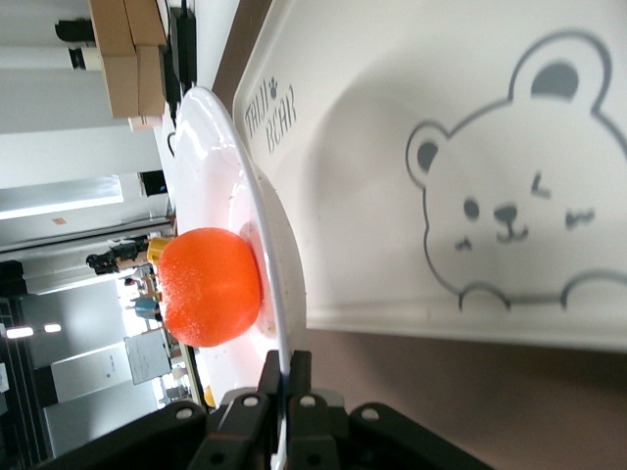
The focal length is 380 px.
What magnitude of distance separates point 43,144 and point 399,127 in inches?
110.40

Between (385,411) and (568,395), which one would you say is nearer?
(385,411)

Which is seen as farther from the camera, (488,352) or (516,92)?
(488,352)

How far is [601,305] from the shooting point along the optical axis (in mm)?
138

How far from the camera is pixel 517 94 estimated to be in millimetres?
152

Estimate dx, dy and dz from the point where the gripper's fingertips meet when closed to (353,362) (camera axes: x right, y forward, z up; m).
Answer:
(0.043, 0.168, -0.051)

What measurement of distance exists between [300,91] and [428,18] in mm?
144

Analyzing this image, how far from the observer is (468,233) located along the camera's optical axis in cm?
18.7

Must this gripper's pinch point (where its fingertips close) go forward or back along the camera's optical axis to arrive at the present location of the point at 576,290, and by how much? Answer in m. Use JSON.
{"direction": "back", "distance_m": 0.019}

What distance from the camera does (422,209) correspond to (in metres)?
0.213

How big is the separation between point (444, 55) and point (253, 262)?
6.00 inches

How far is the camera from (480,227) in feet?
0.593

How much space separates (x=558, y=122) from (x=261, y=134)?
0.315m

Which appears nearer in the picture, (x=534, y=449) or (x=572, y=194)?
(x=572, y=194)

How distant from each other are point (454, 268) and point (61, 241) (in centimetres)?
133.8

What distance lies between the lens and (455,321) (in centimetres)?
20.7

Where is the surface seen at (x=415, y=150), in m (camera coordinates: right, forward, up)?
(0.055, 0.209, 0.048)

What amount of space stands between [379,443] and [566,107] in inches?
5.17

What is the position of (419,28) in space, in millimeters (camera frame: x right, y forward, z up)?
(52, 190, 105)

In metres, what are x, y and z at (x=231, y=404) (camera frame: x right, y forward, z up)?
(-0.026, 0.117, -0.052)

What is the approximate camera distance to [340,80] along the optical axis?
258mm

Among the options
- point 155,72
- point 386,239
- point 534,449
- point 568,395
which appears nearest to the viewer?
point 568,395

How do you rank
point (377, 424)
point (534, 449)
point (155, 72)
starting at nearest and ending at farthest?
point (377, 424) → point (534, 449) → point (155, 72)

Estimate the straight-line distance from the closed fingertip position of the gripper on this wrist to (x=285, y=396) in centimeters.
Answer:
3.3

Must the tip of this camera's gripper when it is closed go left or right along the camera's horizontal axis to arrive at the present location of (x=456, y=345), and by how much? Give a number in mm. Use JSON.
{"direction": "right", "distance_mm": 90}

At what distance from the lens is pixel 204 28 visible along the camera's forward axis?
1.817 feet

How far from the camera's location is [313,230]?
33.6 cm
